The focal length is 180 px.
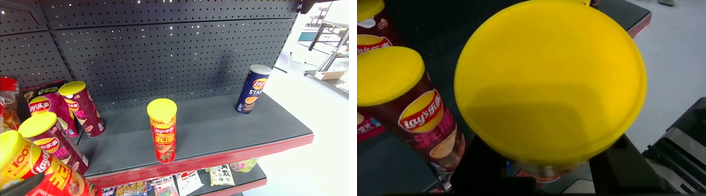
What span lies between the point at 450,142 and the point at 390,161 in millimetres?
146

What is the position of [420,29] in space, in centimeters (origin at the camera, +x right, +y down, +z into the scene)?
(-25.0, -16.2, 39.3)

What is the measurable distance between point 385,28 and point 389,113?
13.7 centimetres

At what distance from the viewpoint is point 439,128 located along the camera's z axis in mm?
207

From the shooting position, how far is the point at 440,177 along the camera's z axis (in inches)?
10.76

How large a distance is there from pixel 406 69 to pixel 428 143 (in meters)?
0.10

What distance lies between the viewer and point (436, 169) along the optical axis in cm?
27.3

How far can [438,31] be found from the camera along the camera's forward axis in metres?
0.42

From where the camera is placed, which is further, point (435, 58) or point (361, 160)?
point (435, 58)

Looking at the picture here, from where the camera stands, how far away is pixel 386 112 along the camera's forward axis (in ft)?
0.49

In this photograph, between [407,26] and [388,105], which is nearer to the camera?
[388,105]

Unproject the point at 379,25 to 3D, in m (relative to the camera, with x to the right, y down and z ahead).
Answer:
(-0.186, -0.093, 0.212)

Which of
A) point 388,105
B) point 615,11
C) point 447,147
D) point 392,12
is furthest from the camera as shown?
point 615,11

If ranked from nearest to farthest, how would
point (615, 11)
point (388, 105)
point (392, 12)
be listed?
1. point (388, 105)
2. point (392, 12)
3. point (615, 11)

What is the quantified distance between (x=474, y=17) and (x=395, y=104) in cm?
39.8

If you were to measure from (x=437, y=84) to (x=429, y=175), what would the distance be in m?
0.20

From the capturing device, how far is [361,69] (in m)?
0.15

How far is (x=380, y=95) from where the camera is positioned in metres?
0.14

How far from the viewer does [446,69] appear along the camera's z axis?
0.42 meters

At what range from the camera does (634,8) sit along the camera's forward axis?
0.67 meters

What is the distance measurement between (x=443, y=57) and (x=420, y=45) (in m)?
0.06

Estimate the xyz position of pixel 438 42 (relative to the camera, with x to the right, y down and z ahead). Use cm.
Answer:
(-23.3, -14.8, 43.7)

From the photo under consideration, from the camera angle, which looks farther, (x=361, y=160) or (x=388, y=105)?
(x=361, y=160)
